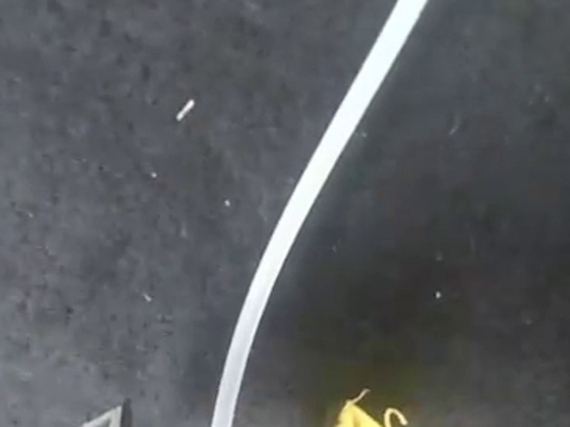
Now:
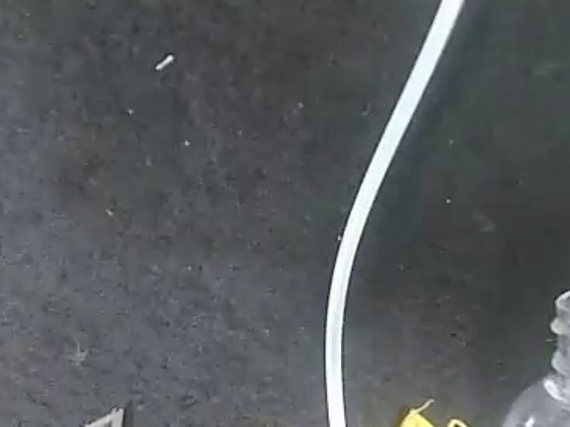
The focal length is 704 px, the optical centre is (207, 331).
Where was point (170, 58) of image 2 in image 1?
[191, 103]
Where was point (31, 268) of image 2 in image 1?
[68, 371]
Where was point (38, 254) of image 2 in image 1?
[72, 354]
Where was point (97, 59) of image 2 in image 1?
[105, 119]
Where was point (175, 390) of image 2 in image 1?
out of view
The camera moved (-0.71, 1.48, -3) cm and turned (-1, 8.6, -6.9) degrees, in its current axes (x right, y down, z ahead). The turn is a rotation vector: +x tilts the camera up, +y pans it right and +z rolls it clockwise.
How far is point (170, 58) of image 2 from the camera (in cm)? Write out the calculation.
Same point in image 1: (191, 103)
Lens distortion: small
Corrected for the turn = (191, 103) rotated by (1, -8.6, 6.9) degrees = (113, 80)
Parallax in x = 113 - 170 = -57 px
Pixels from centre = 113 - 207 = -94 px
Depth = (focal length * move right - pixels from centre * move ahead) / parallax = (704 * (-0.71) - (-94) * (-3)) / (-57) = (-499.84 - 282) / (-57) = -781.84 / (-57) = 13.7 cm
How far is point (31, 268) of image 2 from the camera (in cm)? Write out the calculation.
Same point in image 1: (68, 371)
Lens distortion: small
Corrected for the turn = (68, 371) rotated by (1, -8.6, 6.9) degrees = (-49, 336)
Parallax in x = -49 - 31 = -80 px
Pixels from centre = -49 - 207 = -256 px
Depth = (focal length * move right - pixels from centre * move ahead) / parallax = (704 * (-0.71) - (-256) * (-3)) / (-80) = (-499.84 - 768) / (-80) = -1267.84 / (-80) = 15.8 cm
